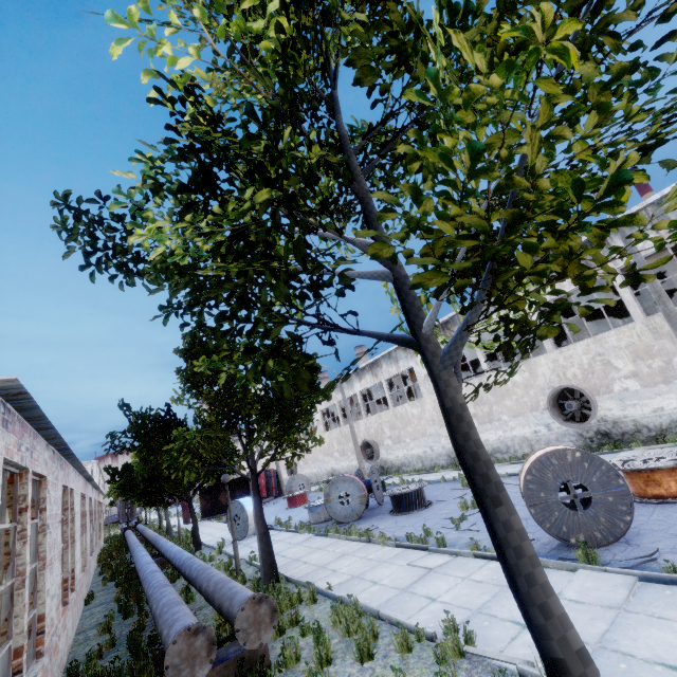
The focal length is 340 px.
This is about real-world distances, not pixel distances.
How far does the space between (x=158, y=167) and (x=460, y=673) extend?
7720 mm

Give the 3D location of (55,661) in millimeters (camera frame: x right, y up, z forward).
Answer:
(-6070, -6933, 7262)

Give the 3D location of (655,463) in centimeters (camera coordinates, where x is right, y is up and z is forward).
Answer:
(857, -339, 916)

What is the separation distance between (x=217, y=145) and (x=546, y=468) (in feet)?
29.7

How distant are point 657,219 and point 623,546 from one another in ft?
48.1

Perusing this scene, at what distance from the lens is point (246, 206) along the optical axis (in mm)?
3168

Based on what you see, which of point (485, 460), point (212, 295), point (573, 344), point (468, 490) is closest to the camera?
point (485, 460)

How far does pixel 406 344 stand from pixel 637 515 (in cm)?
925

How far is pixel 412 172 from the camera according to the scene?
303 cm

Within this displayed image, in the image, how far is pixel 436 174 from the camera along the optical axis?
282 cm

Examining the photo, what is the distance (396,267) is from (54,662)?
35.0ft

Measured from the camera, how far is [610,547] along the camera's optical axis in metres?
7.18

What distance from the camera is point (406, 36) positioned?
5898 millimetres

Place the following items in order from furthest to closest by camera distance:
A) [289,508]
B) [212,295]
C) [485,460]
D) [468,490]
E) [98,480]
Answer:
[98,480] → [289,508] → [468,490] → [212,295] → [485,460]

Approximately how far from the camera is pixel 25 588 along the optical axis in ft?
17.0

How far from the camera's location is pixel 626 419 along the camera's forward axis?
52.3 feet

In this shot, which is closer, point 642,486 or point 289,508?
point 642,486

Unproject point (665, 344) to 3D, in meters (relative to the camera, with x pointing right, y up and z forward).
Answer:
(14.25, -0.25, 14.73)

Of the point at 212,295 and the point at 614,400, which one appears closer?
the point at 212,295

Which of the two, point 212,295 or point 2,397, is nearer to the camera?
point 212,295

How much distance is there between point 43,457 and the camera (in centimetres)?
693

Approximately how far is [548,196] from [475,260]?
0.56m

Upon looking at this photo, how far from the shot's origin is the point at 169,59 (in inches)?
120
